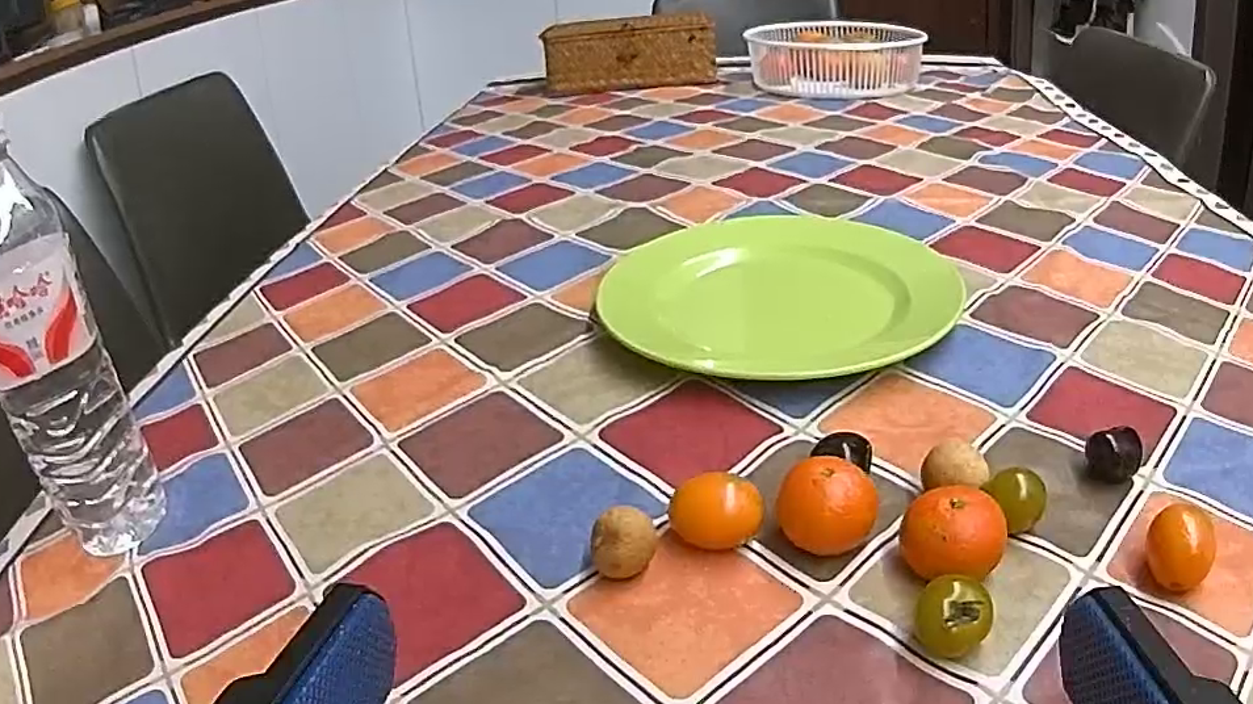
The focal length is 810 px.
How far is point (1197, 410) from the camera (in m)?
0.379
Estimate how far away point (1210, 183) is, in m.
1.914
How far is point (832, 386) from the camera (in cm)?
41.3
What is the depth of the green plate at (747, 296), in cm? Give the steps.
Physical size ≈ 21.6 cm
Opposite edges: (596, 298), (963, 298)
Size in pixels = 963 - 596 = 367 px
Distance from the camera = focal length × physical size / size in pixels = 810 × 21.6 / 367 = 47.7 cm
